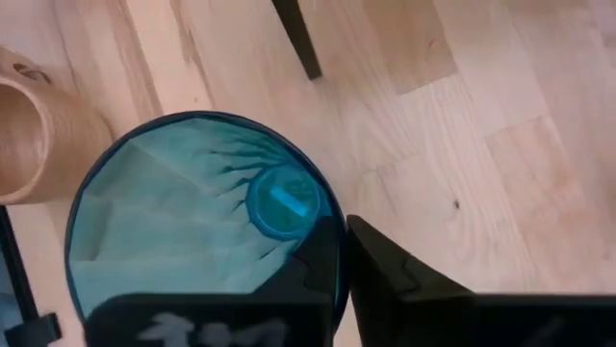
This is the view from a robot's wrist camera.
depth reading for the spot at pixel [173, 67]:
26.8 cm
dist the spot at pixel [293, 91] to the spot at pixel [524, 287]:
22.7 cm
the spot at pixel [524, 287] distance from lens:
22.4 cm
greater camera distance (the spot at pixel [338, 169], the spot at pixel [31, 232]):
The spot at pixel [31, 232]
